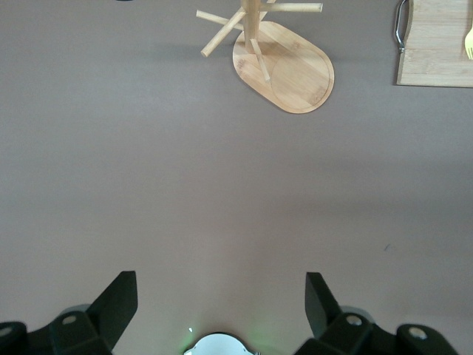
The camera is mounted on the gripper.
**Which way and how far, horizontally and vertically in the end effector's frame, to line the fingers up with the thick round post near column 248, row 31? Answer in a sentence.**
It's 0.025 m right and 0.266 m up in the gripper's frame.

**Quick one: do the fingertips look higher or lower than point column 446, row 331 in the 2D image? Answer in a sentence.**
The fingertips are higher in the 2D image.

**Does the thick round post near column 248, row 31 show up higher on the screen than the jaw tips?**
Yes.

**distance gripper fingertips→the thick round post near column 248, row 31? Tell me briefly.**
0.401 m away.

